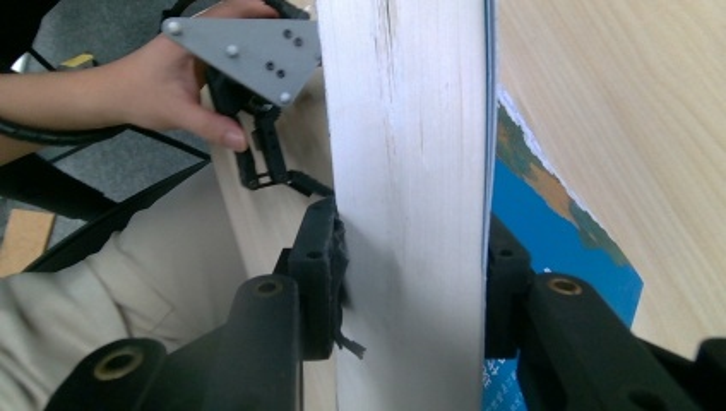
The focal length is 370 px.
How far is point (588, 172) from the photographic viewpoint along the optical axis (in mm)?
282

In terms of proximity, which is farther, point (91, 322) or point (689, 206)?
point (91, 322)

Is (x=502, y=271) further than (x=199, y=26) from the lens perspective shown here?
No

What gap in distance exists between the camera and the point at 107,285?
37.9cm

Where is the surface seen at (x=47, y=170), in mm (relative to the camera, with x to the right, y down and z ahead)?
(-410, -45, 480)

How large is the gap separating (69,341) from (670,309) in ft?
1.636

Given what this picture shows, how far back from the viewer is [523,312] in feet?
0.250

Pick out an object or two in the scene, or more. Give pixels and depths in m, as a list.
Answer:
- thick book (411, 172): 0.079 m

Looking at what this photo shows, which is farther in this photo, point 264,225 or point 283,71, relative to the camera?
point 264,225

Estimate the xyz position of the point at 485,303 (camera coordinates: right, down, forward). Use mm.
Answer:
(26, 21, 79)

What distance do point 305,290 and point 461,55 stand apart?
2.18 inches

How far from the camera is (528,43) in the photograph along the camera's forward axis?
315mm

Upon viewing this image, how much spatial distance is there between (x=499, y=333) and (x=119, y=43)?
5.362 feet

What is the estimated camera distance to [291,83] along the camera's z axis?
220 mm

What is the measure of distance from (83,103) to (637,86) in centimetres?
41.8

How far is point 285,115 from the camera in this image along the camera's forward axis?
34.4 cm

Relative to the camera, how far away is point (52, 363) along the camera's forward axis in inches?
13.27

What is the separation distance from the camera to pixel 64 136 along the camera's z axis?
28.7 cm
